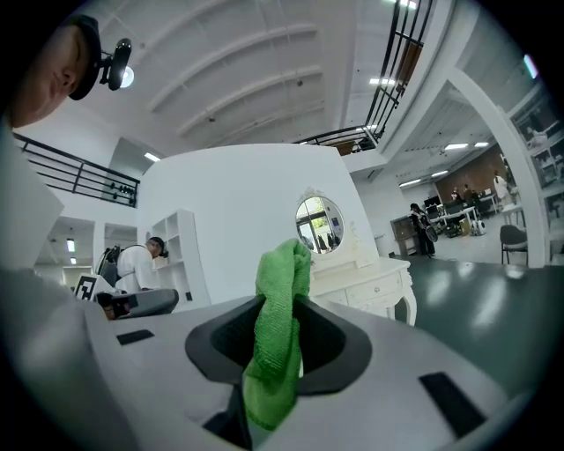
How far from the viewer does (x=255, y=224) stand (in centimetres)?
135.3

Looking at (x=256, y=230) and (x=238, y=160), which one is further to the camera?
(x=238, y=160)

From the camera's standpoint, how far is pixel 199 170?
1649 mm

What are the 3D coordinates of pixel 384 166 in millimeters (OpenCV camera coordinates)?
(2614, -1589, 2740)

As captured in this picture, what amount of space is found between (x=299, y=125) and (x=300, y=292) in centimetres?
628.2

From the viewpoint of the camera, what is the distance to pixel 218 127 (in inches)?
152.20

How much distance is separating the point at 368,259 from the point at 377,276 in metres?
0.290

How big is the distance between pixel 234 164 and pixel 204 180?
1.654 feet

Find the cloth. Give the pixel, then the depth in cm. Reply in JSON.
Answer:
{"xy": [280, 331], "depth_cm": 7.6}

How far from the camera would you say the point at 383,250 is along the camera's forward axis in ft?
10.493

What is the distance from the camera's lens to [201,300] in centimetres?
129.0

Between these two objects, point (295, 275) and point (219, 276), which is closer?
point (295, 275)

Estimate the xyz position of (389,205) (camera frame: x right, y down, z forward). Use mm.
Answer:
(3457, -746, 3621)

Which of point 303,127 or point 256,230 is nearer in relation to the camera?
point 256,230

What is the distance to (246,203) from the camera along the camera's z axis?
140.5 cm

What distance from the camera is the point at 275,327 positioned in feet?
0.253

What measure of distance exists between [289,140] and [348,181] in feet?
16.737

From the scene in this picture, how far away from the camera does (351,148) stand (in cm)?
296.5
